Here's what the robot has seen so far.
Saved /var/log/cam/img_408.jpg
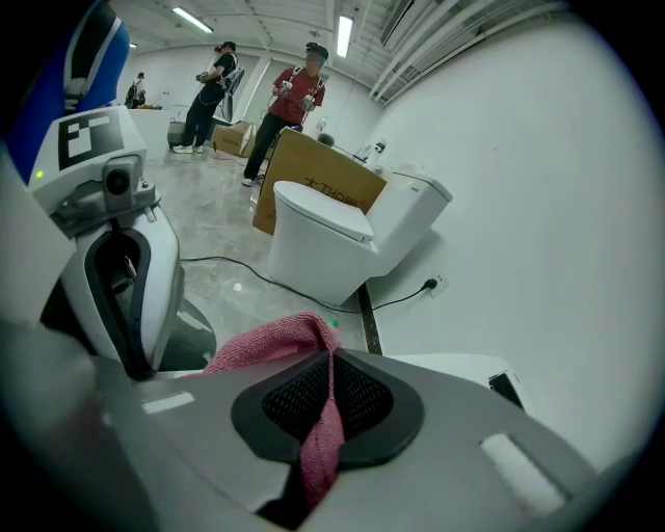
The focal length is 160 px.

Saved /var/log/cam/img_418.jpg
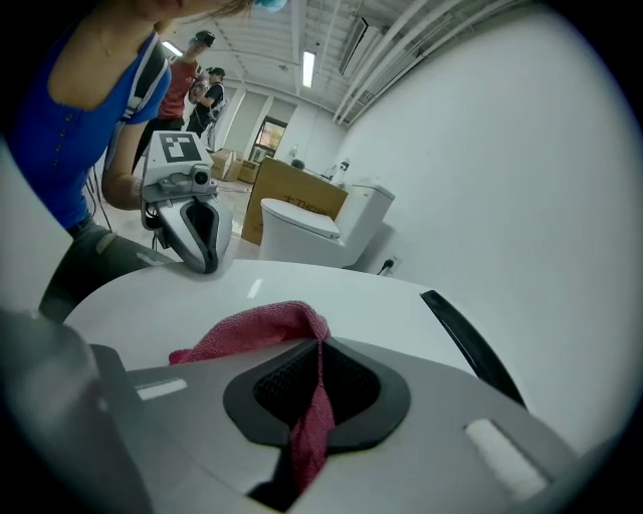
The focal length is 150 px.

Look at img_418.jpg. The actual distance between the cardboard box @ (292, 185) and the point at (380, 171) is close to 0.738m.
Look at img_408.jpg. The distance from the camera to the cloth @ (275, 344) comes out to 0.100m.
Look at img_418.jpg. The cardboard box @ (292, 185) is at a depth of 1.002m.
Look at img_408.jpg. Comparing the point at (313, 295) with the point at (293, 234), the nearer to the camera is the point at (293, 234).
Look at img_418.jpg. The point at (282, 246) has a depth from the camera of 0.743m.
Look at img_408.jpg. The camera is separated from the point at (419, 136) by 1.004m.
